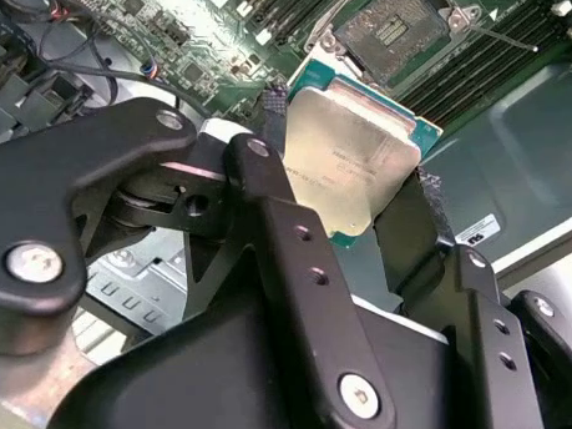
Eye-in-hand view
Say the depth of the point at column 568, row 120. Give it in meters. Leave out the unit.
0.283

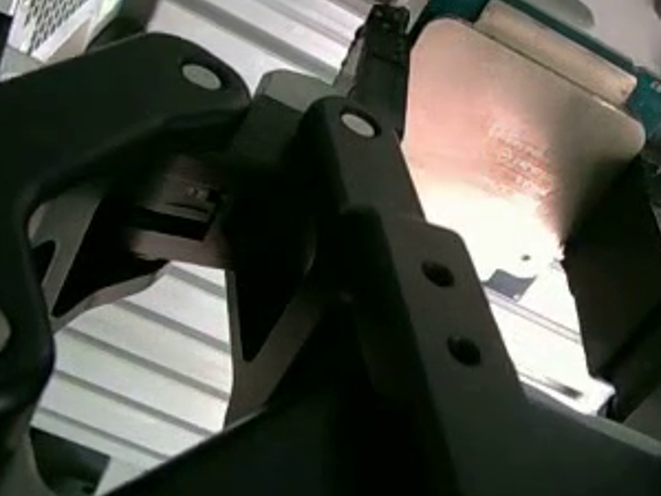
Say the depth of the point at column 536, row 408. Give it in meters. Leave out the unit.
0.085

